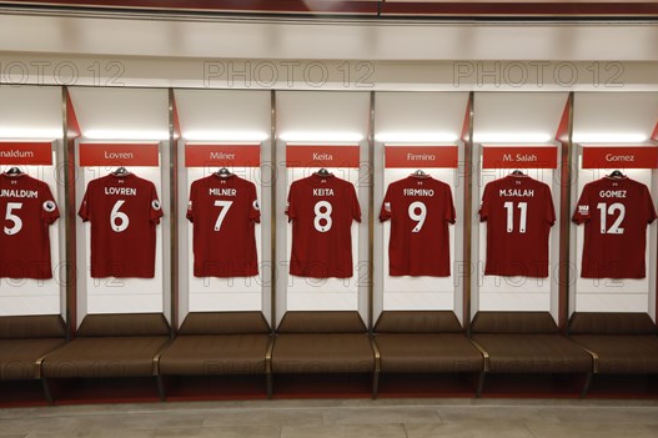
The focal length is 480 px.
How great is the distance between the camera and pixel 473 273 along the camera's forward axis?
4133mm

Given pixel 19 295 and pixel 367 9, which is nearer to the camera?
pixel 367 9

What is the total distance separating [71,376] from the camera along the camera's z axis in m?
3.32

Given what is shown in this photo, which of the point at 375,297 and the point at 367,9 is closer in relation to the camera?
the point at 367,9

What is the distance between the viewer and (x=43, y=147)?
386 centimetres

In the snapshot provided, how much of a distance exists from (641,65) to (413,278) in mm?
2389

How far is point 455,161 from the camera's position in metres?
4.07

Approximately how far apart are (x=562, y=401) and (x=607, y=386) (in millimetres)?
482

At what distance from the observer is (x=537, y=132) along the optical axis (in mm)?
4148

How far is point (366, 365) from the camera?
3.45 metres

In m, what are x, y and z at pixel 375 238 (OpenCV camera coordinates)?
(0.40, 0.17, 4.10)

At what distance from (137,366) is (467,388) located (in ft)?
8.08

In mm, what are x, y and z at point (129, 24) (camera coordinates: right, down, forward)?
(-1127, -1099, 2658)

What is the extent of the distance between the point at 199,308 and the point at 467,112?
2.84 metres

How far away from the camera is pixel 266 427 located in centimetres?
323

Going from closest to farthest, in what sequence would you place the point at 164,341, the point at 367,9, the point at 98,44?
the point at 367,9 → the point at 98,44 → the point at 164,341

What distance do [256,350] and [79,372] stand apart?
122 cm

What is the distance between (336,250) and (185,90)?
6.03 ft

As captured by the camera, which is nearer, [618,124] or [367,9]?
[367,9]

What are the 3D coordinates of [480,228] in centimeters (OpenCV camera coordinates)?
(131, 9, 413)

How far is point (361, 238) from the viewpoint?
4112mm

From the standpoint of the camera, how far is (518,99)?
402 cm

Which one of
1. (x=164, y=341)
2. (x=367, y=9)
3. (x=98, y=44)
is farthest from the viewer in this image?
(x=164, y=341)
